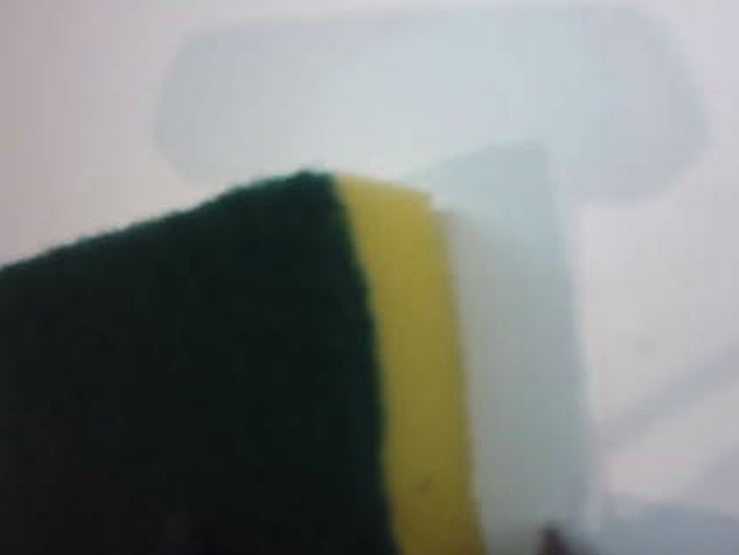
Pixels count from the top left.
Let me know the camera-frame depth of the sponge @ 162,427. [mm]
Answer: That's 97 mm.
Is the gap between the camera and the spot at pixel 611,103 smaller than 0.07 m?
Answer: no
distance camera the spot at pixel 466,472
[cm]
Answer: 10.6 cm, roughly.
